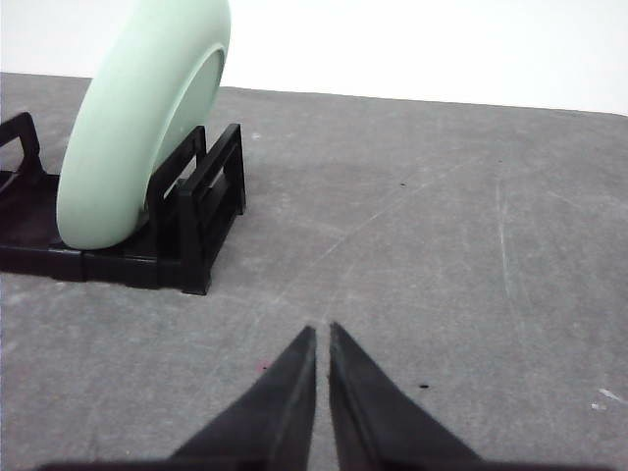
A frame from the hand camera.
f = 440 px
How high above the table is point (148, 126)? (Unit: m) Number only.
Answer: 0.12
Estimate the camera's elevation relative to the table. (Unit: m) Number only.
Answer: 0.21
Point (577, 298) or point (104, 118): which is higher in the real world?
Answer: point (104, 118)
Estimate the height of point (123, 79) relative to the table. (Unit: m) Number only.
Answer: 0.14
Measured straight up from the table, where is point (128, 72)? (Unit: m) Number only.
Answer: 0.15
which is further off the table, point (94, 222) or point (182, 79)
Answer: point (182, 79)
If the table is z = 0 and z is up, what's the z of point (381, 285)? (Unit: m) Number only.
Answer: 0.00
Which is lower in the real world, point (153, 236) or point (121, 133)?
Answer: point (153, 236)
